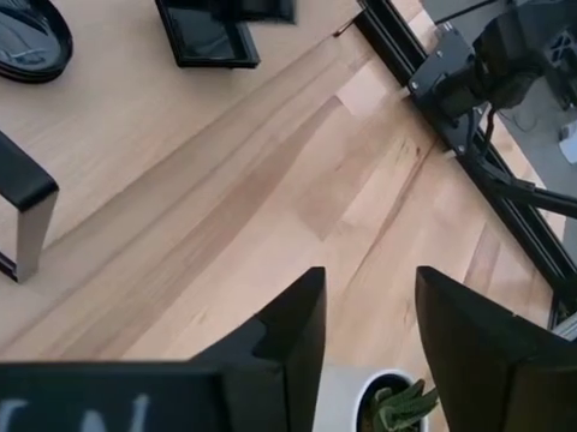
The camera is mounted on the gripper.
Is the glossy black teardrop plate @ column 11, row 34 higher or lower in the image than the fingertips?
higher
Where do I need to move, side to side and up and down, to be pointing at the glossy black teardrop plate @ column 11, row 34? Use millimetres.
left 185 mm, then up 79 mm
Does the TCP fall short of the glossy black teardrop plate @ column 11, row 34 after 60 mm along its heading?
yes
